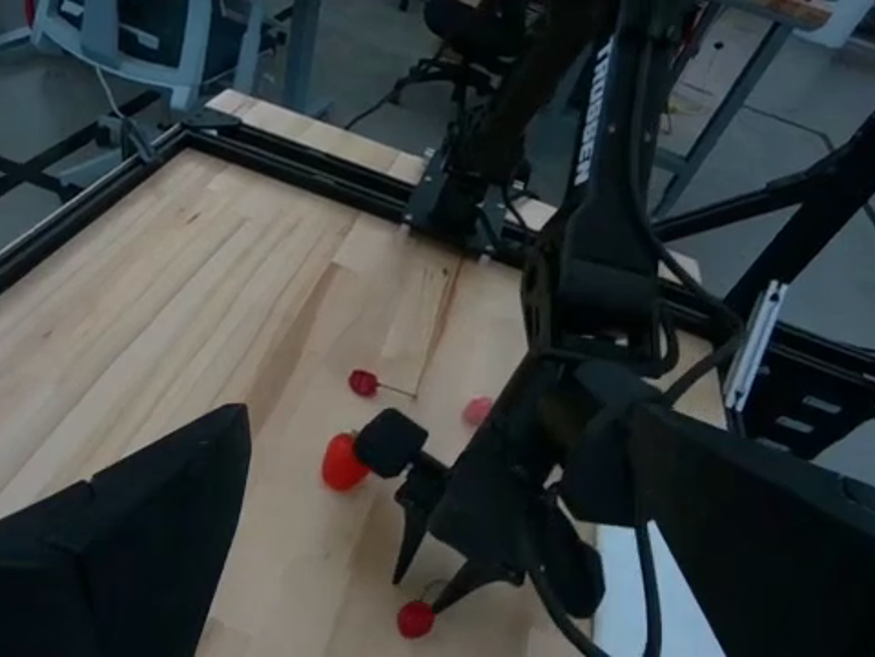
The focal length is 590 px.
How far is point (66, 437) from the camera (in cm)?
45.6
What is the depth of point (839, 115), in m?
4.123
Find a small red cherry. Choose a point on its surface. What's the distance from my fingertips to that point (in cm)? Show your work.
Where the fingertips would meet: at (443, 436), depth ≈ 11.0 cm
Small red cherry: at (341, 471), depth ≈ 47.4 cm
Ahead = object depth - fingertip depth = 47.4 - 11.0 = 36.4 cm
Right of the fingertips ≈ -4.8 cm
Down from the fingertips ≈ 9.2 cm
Distance = √(ahead² + right² + down²) = √(36.4² + (-4.8)² + 9.2²) = 37.9 cm
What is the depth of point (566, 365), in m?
0.347
